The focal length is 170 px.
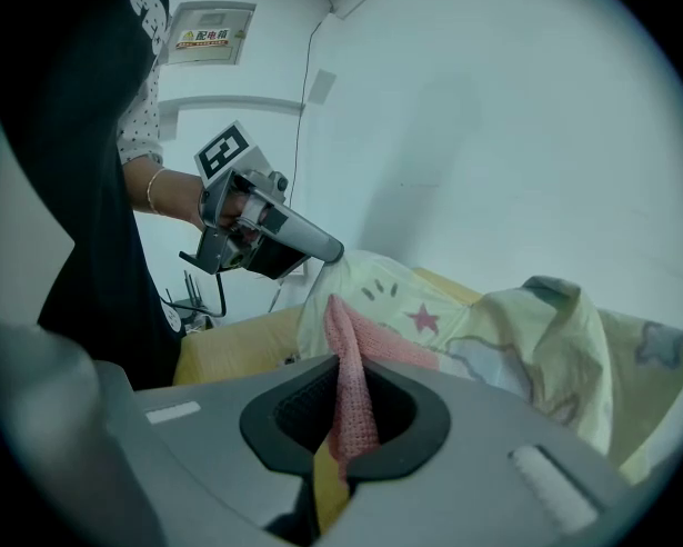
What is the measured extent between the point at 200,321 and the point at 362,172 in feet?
3.894

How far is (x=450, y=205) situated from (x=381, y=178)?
0.909 ft

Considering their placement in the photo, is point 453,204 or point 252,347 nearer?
point 252,347

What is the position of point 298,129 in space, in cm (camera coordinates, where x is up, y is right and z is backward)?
(81.1, -25.2, -76.0)

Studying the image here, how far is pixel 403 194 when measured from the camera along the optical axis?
498mm

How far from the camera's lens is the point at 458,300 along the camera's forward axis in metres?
0.336

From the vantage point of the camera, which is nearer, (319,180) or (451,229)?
(451,229)

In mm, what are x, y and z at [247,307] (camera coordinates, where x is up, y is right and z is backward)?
(-226, -633, -1033)

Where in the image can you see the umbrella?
(524, 338)

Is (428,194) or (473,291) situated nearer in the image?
(473,291)

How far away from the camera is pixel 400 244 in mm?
558

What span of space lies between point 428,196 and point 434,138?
0.173 m

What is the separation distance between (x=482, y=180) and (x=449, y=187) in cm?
9.1

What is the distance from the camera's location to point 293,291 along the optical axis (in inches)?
44.44

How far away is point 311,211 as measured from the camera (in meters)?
1.046

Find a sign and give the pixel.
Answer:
(203, 36)

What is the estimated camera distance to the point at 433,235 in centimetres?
44.9

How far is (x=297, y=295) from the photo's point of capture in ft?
3.754

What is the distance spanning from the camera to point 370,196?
0.617 meters
